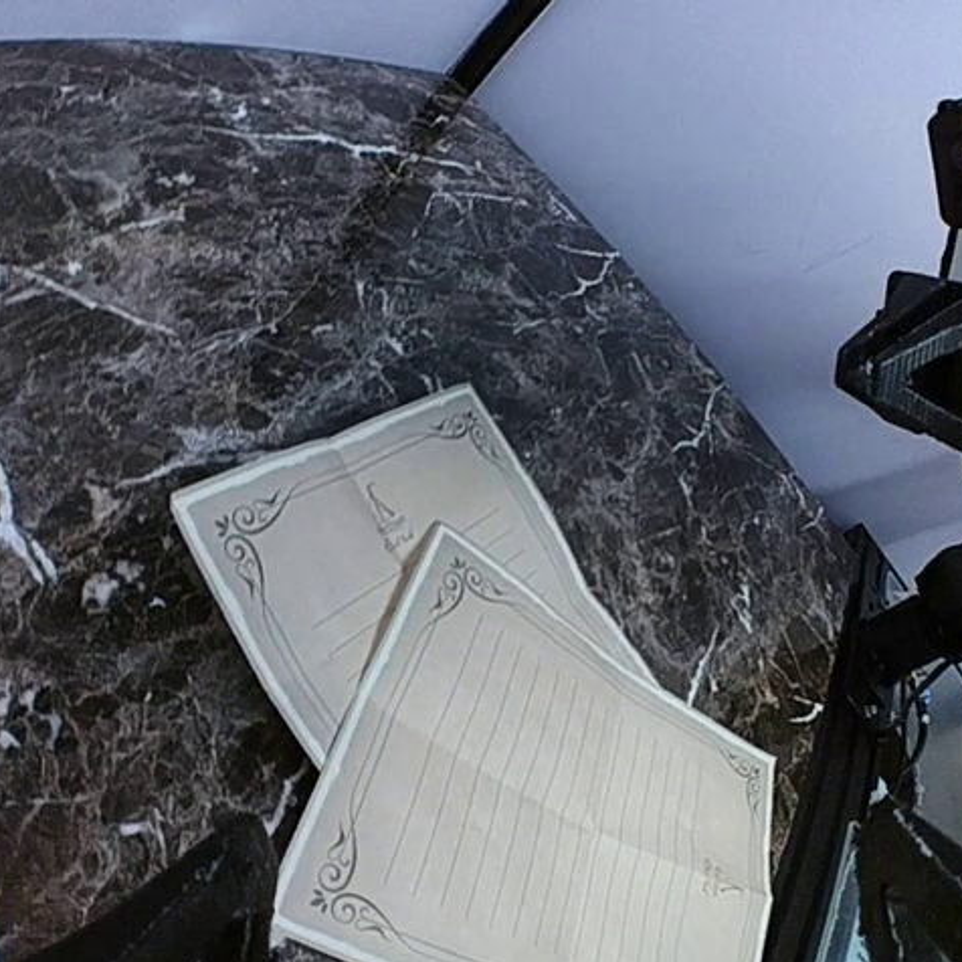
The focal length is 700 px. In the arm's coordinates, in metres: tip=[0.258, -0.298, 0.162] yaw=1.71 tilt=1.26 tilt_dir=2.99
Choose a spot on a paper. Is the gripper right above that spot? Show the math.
Paper: at (522, 807)
Going straight down, the gripper lands at: (251, 905)
Gap right in the image ≈ 0.107 m
Gap up in the image ≈ 0.061 m
Image right, in the arm's axes = (cos(yaw), sin(yaw)) = (cos(1.71), sin(1.71)) = (-0.139, 0.990)
Image up, in the arm's axes = (-sin(yaw), cos(yaw)) = (-0.990, -0.139)
Move = gap right × image right + gap up × image up = 0.107 × (-0.139, 0.990) + 0.061 × (-0.990, -0.139) = (-0.075, 0.097) m
Target = tip + move = (0.258, -0.298) + (-0.075, 0.097) = (0.183, -0.201) m
Length of the move = √((-0.075)² + 0.097²) = 0.123 m
Lined up (within 0.02 m)? 0.123 ≥ 0.02, so no
